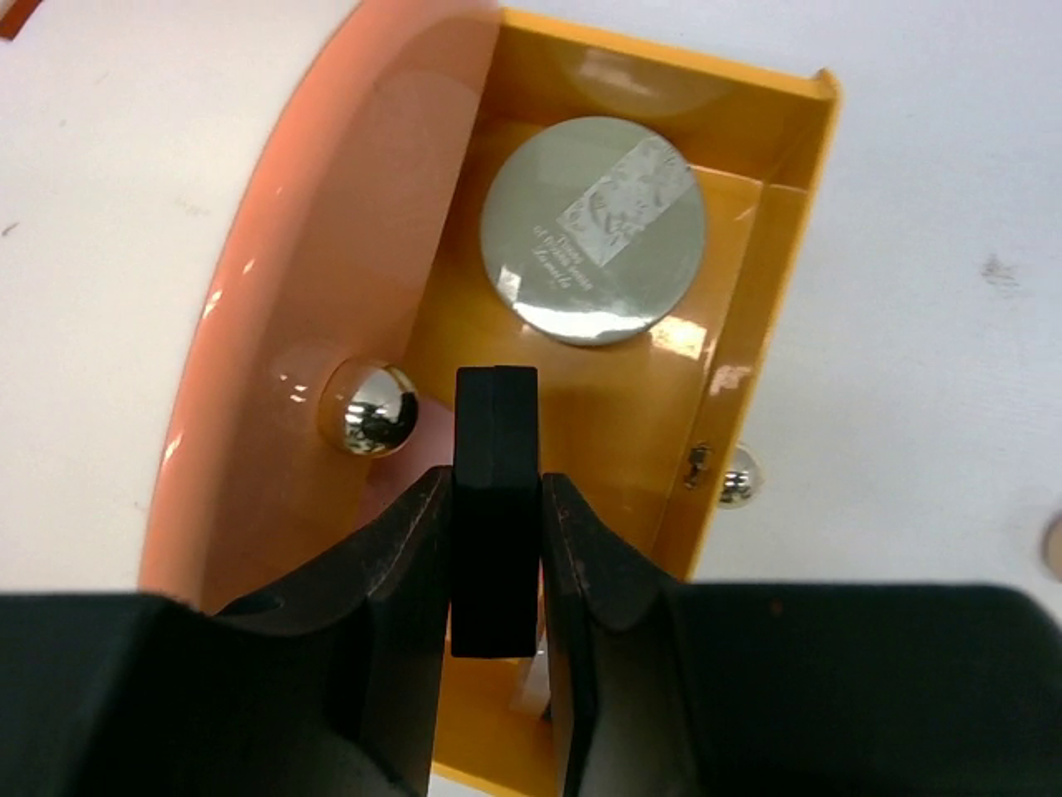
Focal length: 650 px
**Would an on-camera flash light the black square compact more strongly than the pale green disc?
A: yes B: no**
A

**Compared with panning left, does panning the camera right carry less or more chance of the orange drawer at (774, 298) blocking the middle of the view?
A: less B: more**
B

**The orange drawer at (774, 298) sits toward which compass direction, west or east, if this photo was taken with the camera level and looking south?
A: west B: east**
A

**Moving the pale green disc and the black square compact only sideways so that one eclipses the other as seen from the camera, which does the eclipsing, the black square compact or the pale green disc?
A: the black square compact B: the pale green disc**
A

